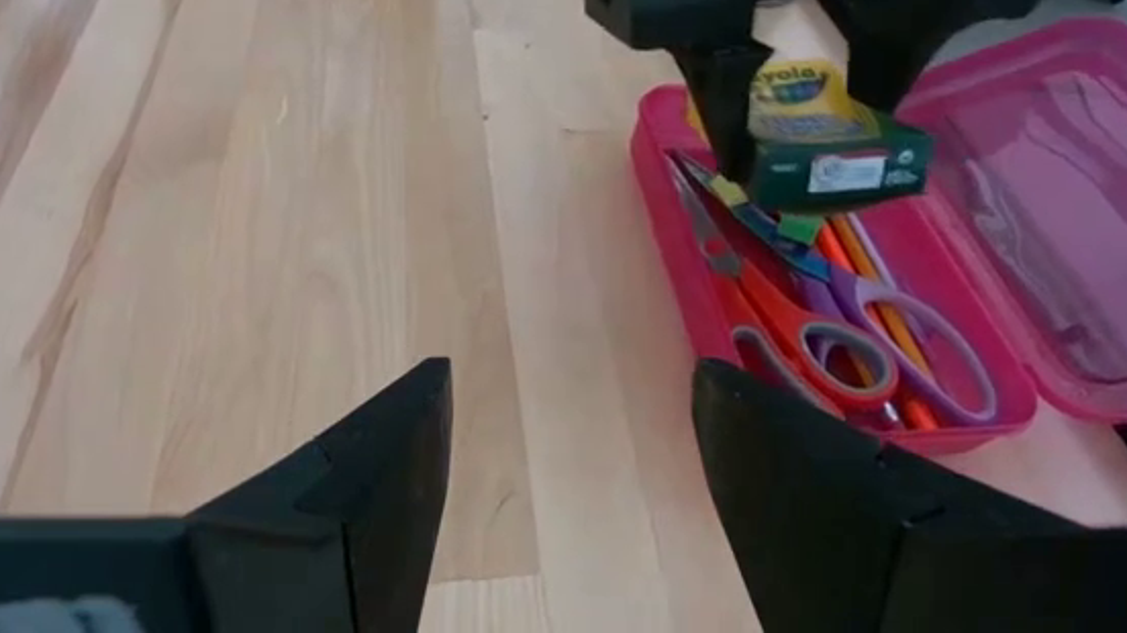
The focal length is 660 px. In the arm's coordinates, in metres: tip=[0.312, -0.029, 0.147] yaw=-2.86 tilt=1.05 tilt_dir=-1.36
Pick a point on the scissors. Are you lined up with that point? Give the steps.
Scissors: pixel (778, 327)
Going straight down, the gripper lands at: (474, 610)
Gap right in the picture ~ 0.136 m
Gap up in the picture ~ 0.121 m
Picture right, in the arm's axes = (cos(yaw), sin(yaw)) = (cos(-2.86), sin(-2.86)) = (-0.961, -0.278)
Picture up, in the arm's axes = (-sin(yaw), cos(yaw)) = (0.278, -0.961)
Move = gap right * picture right + gap up * picture up = 0.136 * (-0.961, -0.278) + 0.121 * (0.278, -0.961) = (-0.097, -0.154) m
Goal = tip + move = (0.312, -0.029) + (-0.097, -0.154) = (0.215, -0.183) m
Distance to move = sqrt((-0.097)**2 + (-0.154)**2) = 0.182 m
Lined up (within 0.02 m)? 0.182 >= 0.02, so no
